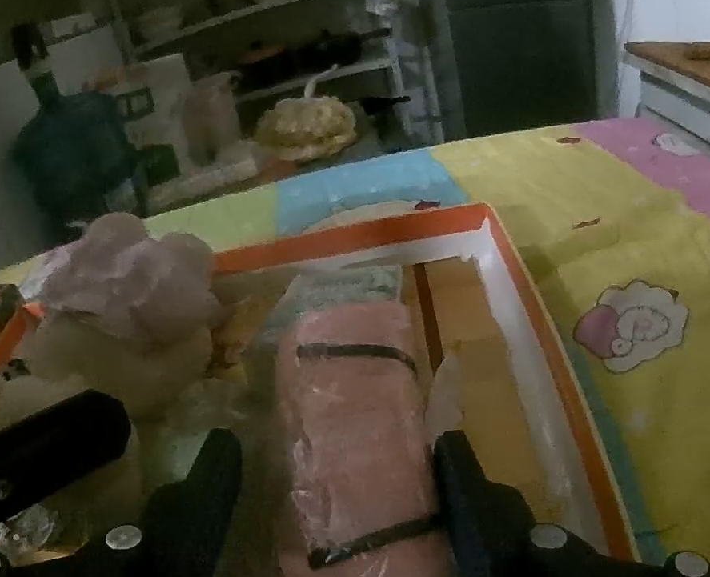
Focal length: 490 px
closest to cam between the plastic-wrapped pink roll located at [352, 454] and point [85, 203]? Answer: The plastic-wrapped pink roll located at [352, 454] is in front.
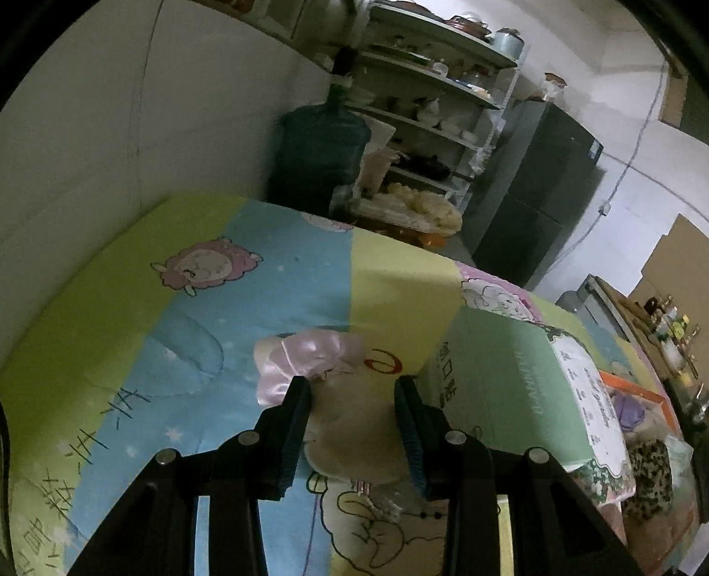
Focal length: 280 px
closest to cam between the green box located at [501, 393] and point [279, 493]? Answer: Point [279, 493] is in front.
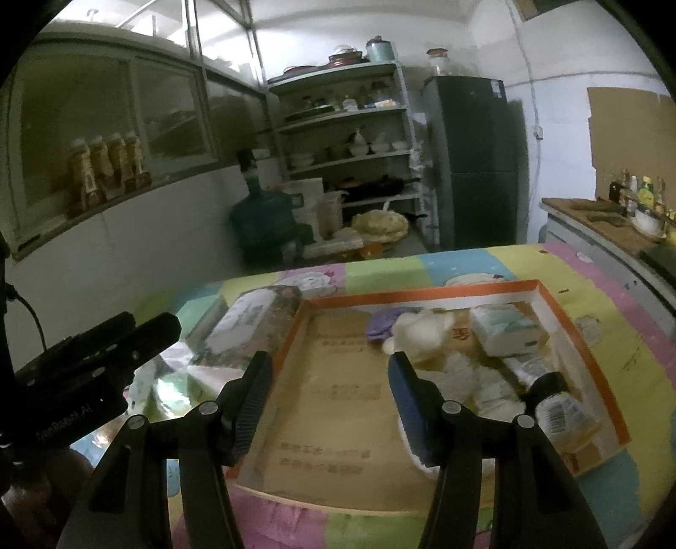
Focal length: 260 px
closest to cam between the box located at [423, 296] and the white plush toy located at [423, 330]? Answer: The white plush toy is in front.
